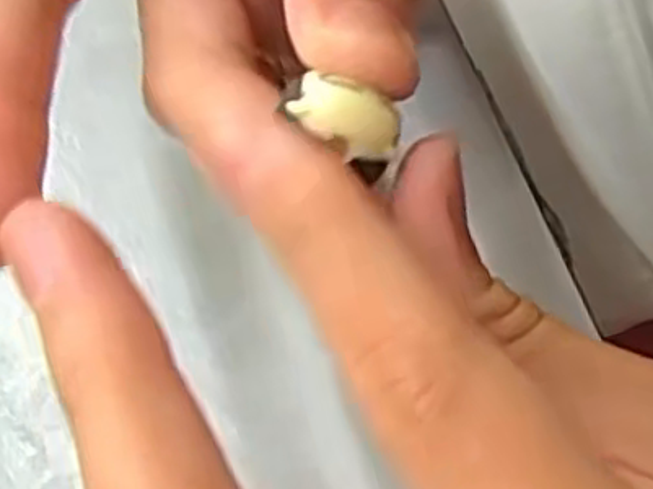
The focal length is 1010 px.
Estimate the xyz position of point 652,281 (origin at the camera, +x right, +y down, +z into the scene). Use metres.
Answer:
(0.138, 0.015, 0.421)

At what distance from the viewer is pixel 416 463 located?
0.105 metres

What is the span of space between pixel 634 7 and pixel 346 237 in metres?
0.306

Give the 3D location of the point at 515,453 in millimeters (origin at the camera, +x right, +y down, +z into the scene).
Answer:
(19, 21, 102)

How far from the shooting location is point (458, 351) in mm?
107

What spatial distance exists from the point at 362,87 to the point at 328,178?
0.015 m

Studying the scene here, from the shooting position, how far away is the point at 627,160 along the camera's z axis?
1.277ft

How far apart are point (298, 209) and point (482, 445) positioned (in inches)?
1.36

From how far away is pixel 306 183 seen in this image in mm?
119

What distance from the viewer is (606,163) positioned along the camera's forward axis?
1.284 ft

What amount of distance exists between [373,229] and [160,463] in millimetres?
35

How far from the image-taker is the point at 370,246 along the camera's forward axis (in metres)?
0.114

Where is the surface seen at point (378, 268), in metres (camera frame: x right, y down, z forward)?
(0.006, 0.003, 0.113)

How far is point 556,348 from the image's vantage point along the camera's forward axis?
133 millimetres

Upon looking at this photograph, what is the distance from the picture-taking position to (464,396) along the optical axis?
0.343 feet

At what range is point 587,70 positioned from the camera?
1.278 feet
